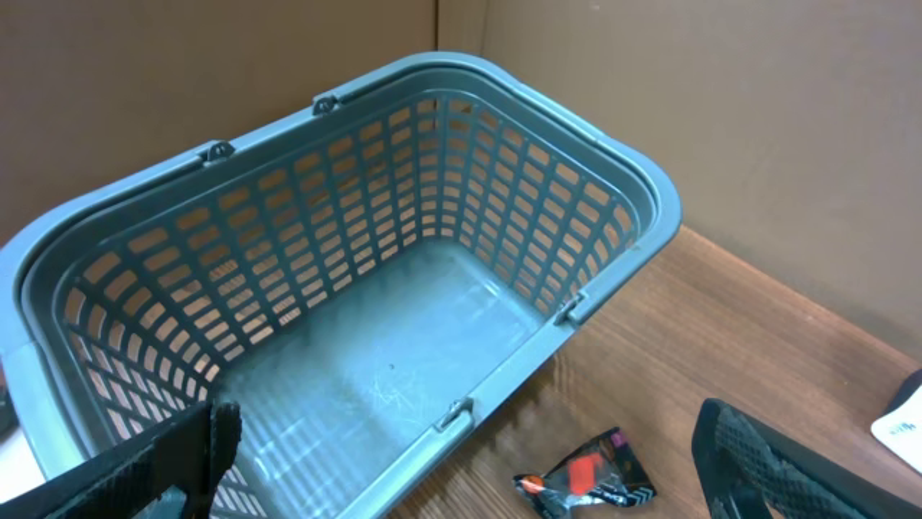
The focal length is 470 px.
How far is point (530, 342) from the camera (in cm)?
28.6
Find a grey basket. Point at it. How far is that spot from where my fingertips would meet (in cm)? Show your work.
Where the fingertips would meet: at (457, 425), depth ≈ 9.5 cm
Grey basket: at (337, 273), depth ≈ 55.6 cm
Ahead = object depth − fingertip depth = 55.6 − 9.5 = 46.1 cm
Right of the fingertips ≈ -14.7 cm
Down from the fingertips ≈ -1.9 cm
Distance = √(ahead² + right² + down²) = √(46.1² + (-14.7)² + (-1.9)²) = 48.4 cm
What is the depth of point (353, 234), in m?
0.538
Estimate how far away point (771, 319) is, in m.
0.641
